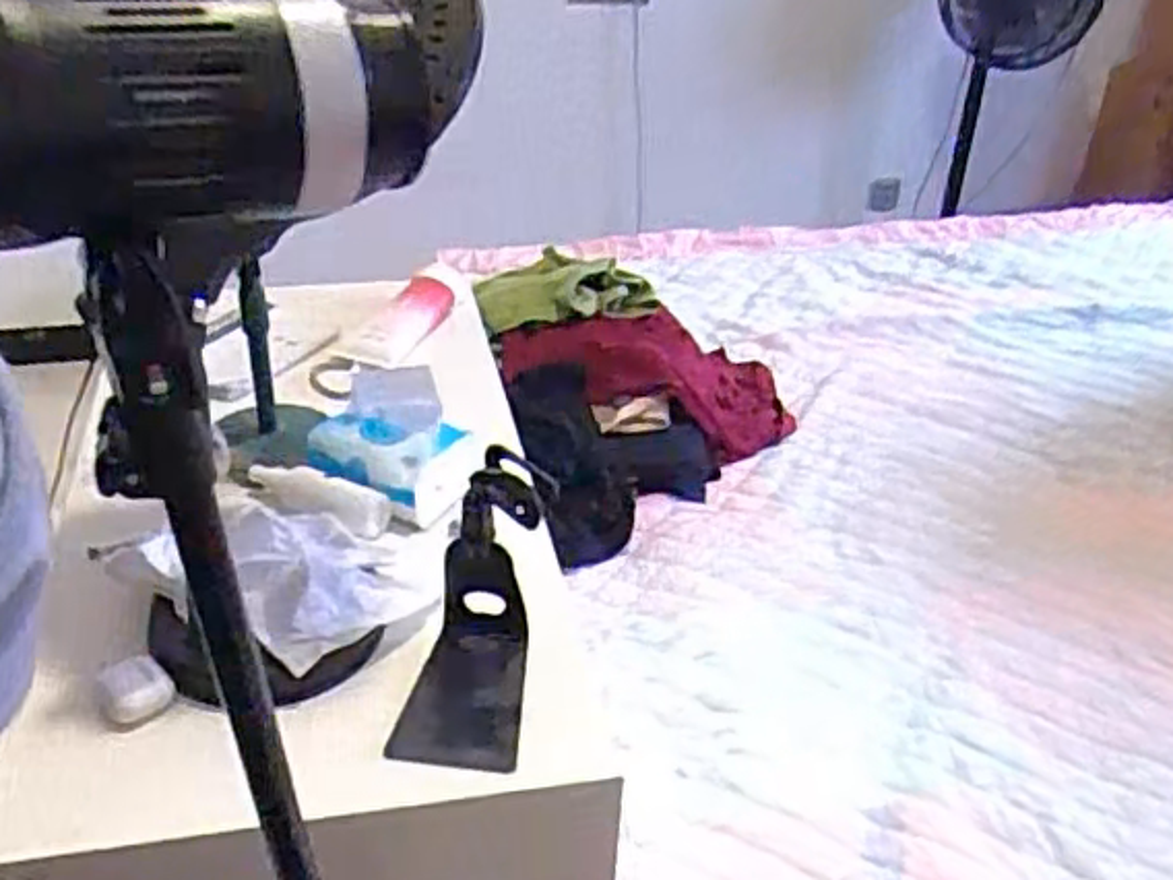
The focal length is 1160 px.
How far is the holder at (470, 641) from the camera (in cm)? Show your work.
Edges: (497, 445), (448, 768)
Actual size ≈ 21.2 cm
Size in pixels = √((497 - 448)² + (768 - 445)²) = 327 px
Distance from the camera = focal length · actual size / size in pixels = 1160 · 21.2 / 327 = 75.2 cm
